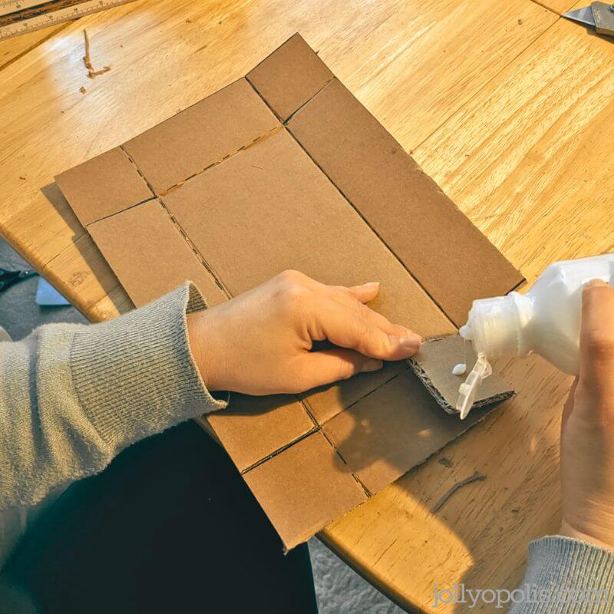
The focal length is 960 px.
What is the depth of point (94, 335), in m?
0.609
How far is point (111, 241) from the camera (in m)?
0.641
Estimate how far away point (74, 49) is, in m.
0.725
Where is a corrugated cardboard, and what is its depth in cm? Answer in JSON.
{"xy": [318, 226], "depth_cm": 64.2}
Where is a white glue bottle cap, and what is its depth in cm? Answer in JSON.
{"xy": [499, 325], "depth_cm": 56.0}
